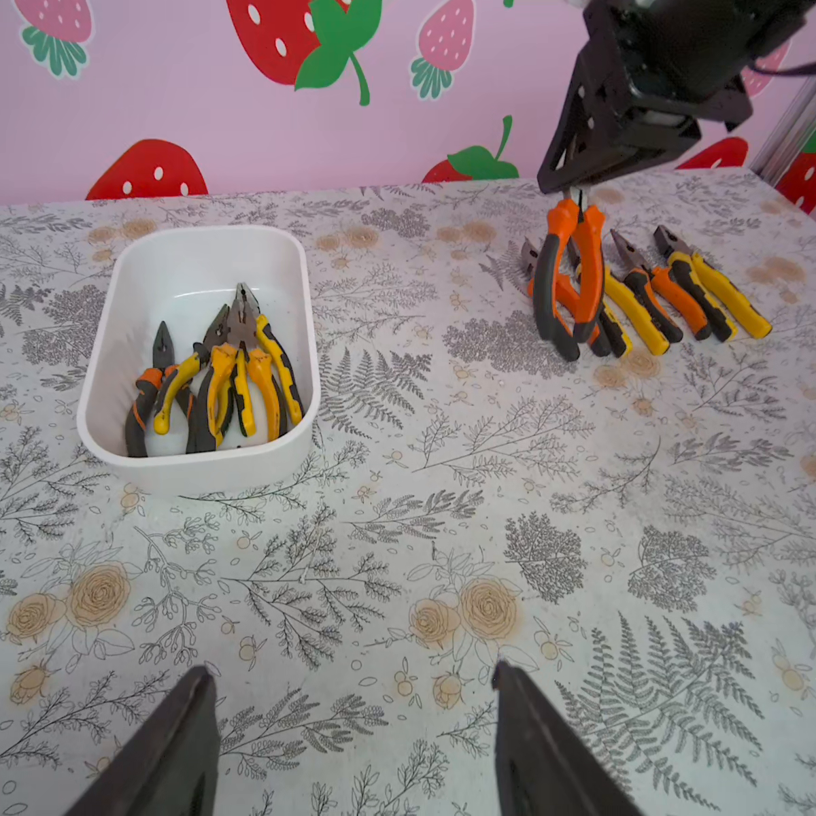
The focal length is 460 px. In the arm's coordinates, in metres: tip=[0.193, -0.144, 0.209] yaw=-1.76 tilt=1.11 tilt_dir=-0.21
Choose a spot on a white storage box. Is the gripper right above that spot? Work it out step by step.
White storage box: at (177, 273)
Where the gripper would land: (350, 748)
Offset right in the image ≈ -0.169 m
Offset up in the image ≈ 0.340 m
Image right, in the arm's axes = (cos(yaw), sin(yaw)) = (cos(-1.76), sin(-1.76)) = (-0.188, -0.982)
Image up, in the arm's axes = (-sin(yaw), cos(yaw)) = (0.982, -0.188)
Move = offset right × image right + offset up × image up = -0.169 × (-0.188, -0.982) + 0.340 × (0.982, -0.188) = (0.366, 0.102) m
New position = tip + move = (0.193, -0.144) + (0.366, 0.102) = (0.559, -0.042) m
Distance to move = √(0.366² + 0.102²) = 0.380 m
Lined up (within 0.02 m)? 0.380 ≥ 0.02, so no
